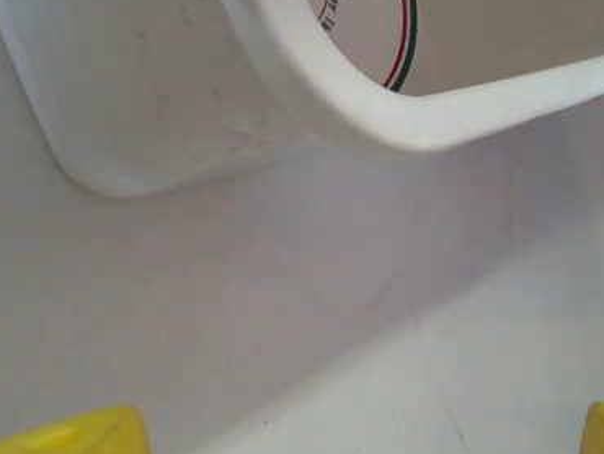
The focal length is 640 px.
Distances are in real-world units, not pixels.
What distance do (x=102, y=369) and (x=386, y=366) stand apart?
165 millimetres

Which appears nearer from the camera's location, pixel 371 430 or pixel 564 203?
pixel 371 430

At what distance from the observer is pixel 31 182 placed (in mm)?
267

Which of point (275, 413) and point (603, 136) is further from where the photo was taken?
point (603, 136)

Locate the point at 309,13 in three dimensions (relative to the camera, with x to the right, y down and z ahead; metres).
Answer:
(0.002, -0.044, 0.131)

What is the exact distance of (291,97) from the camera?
0.134 meters

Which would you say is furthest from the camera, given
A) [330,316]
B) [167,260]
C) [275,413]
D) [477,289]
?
[477,289]

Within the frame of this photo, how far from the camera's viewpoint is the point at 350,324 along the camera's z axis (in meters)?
0.360

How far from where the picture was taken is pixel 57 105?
0.259 meters

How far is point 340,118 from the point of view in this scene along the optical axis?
0.436ft

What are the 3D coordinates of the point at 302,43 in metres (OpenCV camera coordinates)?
(0.000, -0.037, 0.129)

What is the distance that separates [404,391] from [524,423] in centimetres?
12.6

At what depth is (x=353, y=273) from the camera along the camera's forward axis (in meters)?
0.368

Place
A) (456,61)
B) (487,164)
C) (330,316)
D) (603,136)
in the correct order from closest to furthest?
(330,316) < (456,61) < (487,164) < (603,136)

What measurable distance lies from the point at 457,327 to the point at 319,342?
119 millimetres

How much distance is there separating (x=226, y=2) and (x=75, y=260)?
0.172 meters

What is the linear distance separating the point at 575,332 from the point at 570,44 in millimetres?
255

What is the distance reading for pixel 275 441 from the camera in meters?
0.317

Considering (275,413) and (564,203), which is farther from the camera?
(564,203)

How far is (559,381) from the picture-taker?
1.580 ft

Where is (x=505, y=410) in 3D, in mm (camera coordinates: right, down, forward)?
(139, 125, 433)

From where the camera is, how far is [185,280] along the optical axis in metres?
0.302

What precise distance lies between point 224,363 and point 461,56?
8.80 inches
